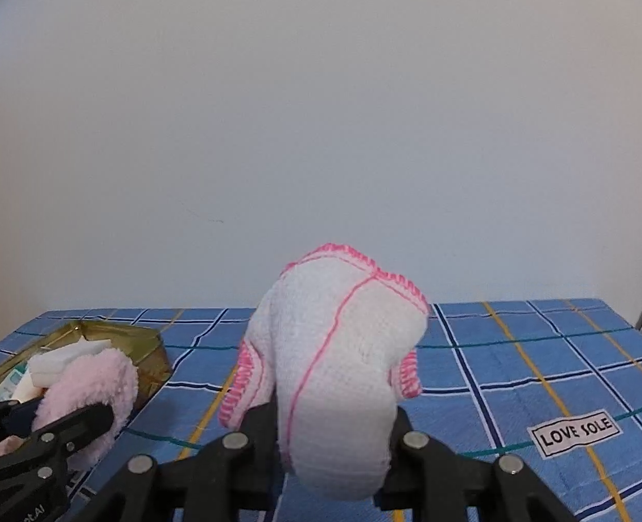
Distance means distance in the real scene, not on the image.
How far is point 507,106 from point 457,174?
5.39 inches

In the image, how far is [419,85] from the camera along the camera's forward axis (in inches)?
14.36

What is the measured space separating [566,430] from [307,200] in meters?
0.40

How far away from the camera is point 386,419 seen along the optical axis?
7.5 centimetres

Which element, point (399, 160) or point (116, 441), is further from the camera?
point (399, 160)

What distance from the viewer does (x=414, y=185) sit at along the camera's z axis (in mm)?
404

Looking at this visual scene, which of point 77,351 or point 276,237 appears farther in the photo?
point 276,237

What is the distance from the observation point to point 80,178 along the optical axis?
0.46m

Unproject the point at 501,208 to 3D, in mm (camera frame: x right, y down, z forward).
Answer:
(255, -81, 395)

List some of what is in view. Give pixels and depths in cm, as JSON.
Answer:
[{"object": "pink-edged white cloth", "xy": [337, 361], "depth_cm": 8.0}]

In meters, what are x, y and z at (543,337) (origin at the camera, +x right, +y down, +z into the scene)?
(0.272, 0.085, 0.308)

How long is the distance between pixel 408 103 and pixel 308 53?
0.15 meters

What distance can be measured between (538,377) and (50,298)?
917mm

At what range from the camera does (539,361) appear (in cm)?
26.7

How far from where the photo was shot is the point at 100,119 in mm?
422

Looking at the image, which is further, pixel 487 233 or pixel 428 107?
pixel 487 233

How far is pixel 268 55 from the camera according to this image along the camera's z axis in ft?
1.23

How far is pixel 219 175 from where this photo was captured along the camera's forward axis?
1.415ft
